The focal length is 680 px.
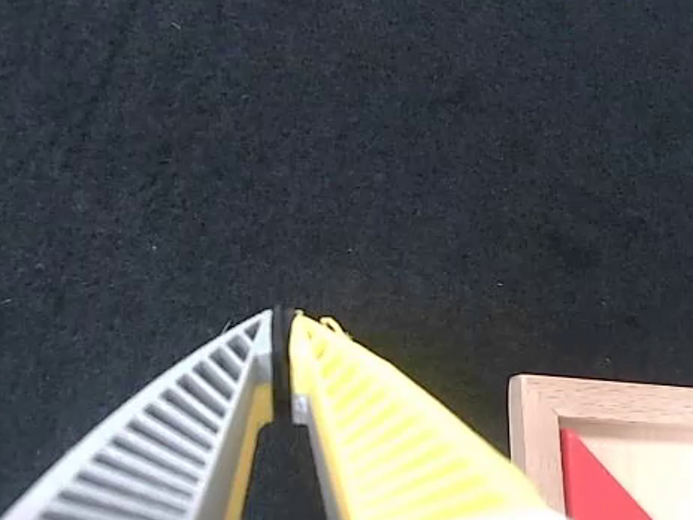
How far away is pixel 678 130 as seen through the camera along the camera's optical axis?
229 mm

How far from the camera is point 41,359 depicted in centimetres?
16.6

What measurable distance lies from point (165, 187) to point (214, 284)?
3.2 cm

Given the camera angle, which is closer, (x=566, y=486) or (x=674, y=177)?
(x=566, y=486)

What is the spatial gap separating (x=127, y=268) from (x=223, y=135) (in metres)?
0.05

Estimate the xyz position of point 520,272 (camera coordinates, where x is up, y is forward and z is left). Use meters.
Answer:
(-0.004, 0.200, -0.050)

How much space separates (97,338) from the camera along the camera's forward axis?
6.72 inches

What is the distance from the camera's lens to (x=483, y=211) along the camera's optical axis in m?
0.20

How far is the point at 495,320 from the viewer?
0.19 meters

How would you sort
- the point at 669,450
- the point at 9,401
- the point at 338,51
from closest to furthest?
the point at 9,401, the point at 669,450, the point at 338,51

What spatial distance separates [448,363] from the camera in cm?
18.6

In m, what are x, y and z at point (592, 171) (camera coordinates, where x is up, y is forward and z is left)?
(0.028, 0.217, -0.077)

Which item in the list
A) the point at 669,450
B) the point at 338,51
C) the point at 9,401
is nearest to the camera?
the point at 9,401

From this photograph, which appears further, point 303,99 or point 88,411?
point 303,99

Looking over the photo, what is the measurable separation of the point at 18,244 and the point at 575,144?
16.8 centimetres

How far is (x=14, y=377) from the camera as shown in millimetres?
164

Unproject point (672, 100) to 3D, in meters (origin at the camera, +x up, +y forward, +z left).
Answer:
(0.054, 0.233, -0.110)

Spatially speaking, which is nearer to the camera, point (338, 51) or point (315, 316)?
point (315, 316)

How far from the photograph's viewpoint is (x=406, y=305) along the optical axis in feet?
0.62

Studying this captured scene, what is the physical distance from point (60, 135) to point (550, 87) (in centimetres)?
15.4

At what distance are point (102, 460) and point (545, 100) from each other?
18.2 cm

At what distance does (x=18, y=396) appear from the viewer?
0.533 ft

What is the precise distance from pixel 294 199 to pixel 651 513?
0.12m
